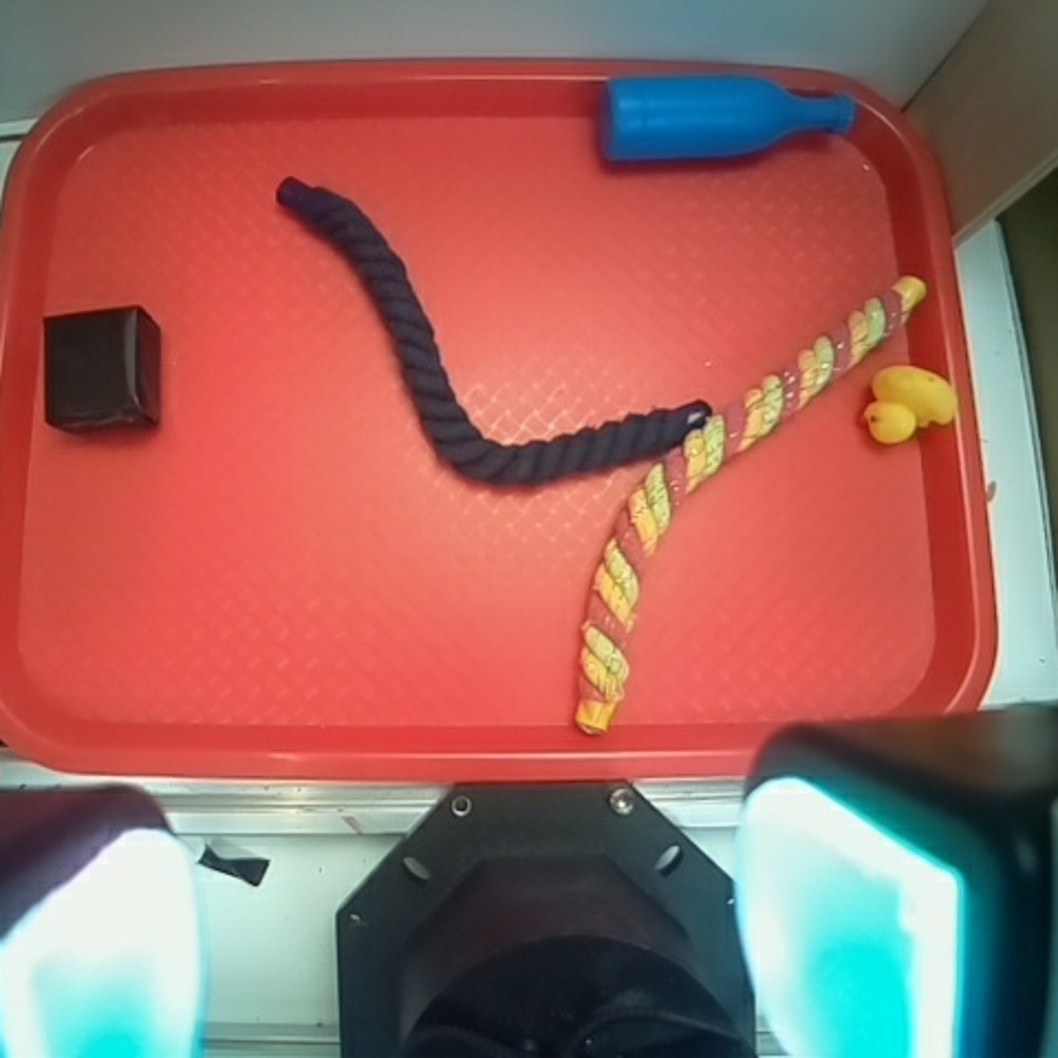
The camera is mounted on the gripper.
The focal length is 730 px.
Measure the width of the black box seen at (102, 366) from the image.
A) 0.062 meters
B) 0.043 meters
B
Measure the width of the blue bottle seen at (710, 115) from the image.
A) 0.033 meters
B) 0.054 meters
A
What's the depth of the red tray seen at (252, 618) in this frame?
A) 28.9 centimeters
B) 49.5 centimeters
A
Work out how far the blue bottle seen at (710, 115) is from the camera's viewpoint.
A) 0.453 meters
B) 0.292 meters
B
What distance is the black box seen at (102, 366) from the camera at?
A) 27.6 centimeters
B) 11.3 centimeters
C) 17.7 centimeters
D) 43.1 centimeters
A
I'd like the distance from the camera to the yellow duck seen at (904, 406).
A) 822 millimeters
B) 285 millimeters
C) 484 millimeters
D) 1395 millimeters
B
